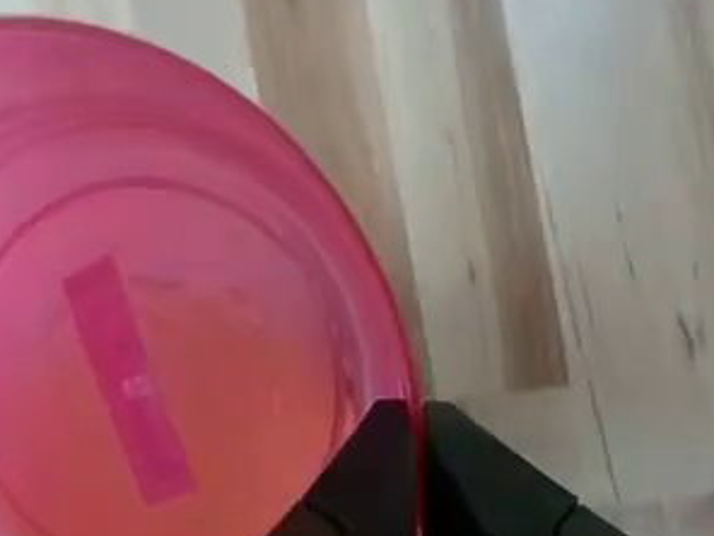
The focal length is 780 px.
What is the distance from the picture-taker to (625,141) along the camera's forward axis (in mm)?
249

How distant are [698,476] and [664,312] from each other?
0.172 ft

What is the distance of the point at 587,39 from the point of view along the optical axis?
253mm

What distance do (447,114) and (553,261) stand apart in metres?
0.060

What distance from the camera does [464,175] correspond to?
0.262 metres

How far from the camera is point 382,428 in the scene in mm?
94

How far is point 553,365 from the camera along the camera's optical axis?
253 mm

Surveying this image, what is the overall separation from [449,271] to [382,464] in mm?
183

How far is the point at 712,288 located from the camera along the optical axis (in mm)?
241

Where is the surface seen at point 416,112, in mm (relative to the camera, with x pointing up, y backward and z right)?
(52, -267, 20)

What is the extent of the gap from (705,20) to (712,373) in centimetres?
10.8

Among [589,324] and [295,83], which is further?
[295,83]

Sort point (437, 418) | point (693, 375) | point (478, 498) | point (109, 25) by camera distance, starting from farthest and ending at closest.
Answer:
point (109, 25), point (693, 375), point (437, 418), point (478, 498)

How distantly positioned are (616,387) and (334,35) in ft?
0.496

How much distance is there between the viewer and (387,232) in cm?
26.8

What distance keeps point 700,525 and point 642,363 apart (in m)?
0.054

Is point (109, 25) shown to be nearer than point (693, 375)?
No

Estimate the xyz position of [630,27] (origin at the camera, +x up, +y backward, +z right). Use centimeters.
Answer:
(7.4, -24.9, 8.5)

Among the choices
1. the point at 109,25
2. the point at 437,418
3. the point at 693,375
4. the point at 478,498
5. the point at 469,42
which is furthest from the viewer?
the point at 109,25

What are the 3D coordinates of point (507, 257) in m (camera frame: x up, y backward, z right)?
(0.003, -0.258, 0.049)

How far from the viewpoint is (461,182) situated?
262mm

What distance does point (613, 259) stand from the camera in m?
0.249
